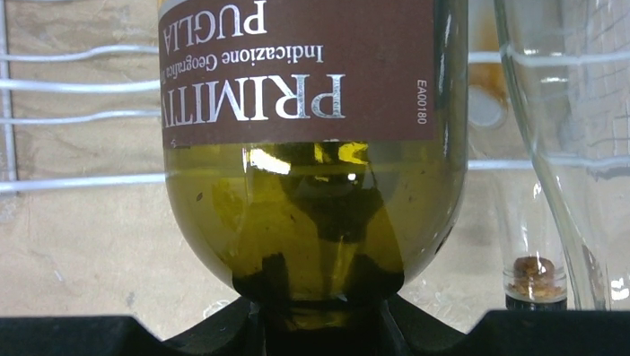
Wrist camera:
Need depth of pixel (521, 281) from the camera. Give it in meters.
~0.194 meters
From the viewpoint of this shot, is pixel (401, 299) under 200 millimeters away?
Yes
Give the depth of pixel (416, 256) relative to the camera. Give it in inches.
~3.3 inches
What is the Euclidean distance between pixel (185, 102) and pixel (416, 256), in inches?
~2.3 inches
